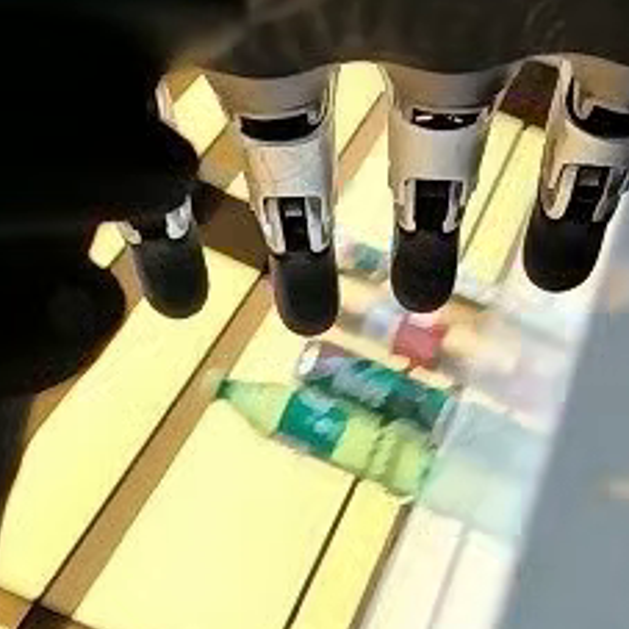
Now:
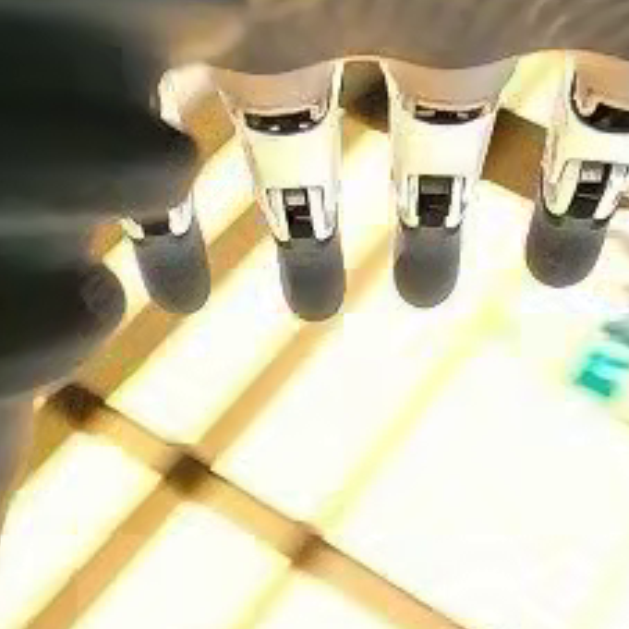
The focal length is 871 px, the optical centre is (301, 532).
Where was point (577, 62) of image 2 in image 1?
on the gripper
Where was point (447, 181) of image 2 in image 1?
on the gripper
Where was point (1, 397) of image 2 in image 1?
on the gripper
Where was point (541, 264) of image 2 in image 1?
on the gripper
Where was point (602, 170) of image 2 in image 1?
on the gripper
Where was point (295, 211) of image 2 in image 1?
on the gripper
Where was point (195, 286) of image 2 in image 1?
on the gripper
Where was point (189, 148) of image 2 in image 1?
on the gripper
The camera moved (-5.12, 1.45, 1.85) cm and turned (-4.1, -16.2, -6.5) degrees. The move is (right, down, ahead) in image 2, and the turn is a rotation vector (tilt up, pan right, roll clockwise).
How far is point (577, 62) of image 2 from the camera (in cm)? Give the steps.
Match in image 1: it moves with the camera, so can't triangulate
Estimated depth ≈ 9.8 cm
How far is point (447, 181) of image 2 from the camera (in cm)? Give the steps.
Match in image 1: it moves with the camera, so can't triangulate
Estimated depth ≈ 15.3 cm
